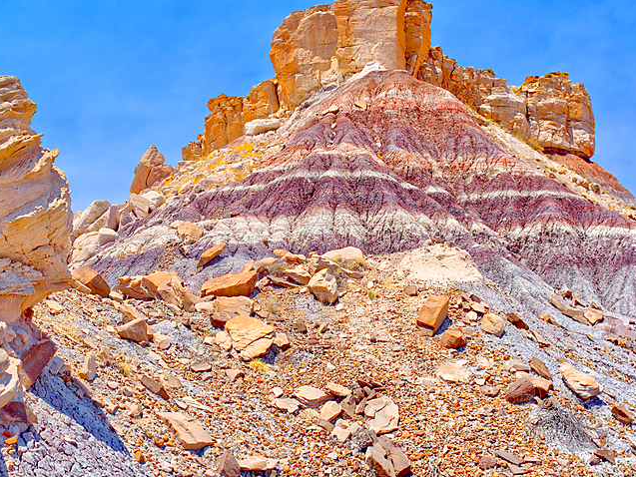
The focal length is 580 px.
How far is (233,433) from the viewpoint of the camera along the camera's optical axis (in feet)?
28.7

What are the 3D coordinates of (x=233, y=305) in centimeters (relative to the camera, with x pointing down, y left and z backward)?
(161, 204, -1359)

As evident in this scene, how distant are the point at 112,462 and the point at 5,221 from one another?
11.5ft

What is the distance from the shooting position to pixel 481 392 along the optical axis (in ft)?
35.1

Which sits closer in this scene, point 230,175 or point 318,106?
point 230,175

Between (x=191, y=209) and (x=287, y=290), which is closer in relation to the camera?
(x=287, y=290)

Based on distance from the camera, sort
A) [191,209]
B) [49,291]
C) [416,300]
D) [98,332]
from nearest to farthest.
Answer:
[49,291] → [98,332] → [416,300] → [191,209]

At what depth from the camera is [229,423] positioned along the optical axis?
29.5 feet

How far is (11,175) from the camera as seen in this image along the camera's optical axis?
752 cm

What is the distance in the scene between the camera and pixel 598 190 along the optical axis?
31.6m

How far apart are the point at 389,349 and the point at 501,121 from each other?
41215mm

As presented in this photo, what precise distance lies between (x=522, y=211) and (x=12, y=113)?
24.8m

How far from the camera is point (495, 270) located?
2098 centimetres

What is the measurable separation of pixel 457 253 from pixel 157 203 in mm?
15417

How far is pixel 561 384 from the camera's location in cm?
1150

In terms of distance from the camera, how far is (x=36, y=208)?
24.8 feet

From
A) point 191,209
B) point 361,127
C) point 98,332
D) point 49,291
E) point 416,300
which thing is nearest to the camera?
point 49,291

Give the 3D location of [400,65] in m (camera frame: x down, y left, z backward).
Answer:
(-10.84, -5.08, -37.03)

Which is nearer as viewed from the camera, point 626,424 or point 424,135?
point 626,424

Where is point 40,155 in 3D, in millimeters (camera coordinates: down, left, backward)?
(-1224, 4057, -8003)

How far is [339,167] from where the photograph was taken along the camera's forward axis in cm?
2663

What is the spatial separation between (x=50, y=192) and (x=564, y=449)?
8.83 metres

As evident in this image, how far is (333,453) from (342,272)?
766 centimetres
